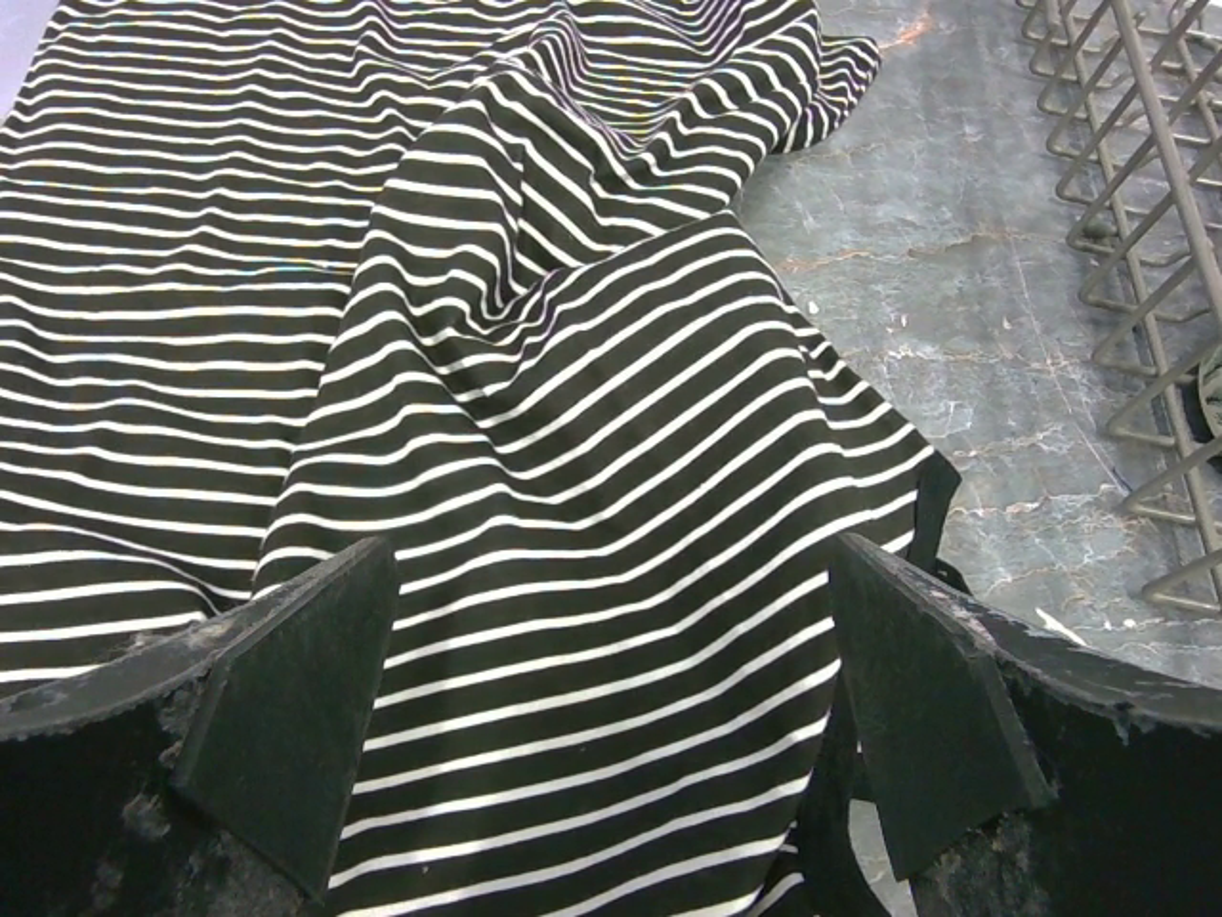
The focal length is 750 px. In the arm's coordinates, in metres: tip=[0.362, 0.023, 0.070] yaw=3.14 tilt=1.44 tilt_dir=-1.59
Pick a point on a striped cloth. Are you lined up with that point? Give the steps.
Striped cloth: pixel (405, 272)
Spot straight below the gripper: (600, 620)
Offset right in the picture ≈ -0.057 m
Offset up in the picture ≈ 0.097 m
Picture right, in the arm's axes = (cos(yaw), sin(yaw)) = (cos(3.14), sin(3.14)) = (-1.000, 0.002)
Picture up, in the arm's axes = (-sin(yaw), cos(yaw)) = (-0.002, -1.000)
Move = offset right · picture right + offset up · picture up = -0.057 · (-1.000, 0.002) + 0.097 · (-0.002, -1.000) = (0.057, -0.097) m
Target = tip + move = (0.362, 0.023) + (0.057, -0.097) = (0.419, -0.074) m
Length of the move = √(0.057² + (-0.097)²) = 0.113 m
Lined up (within 0.02 m)? 0.113 ≥ 0.02, so no
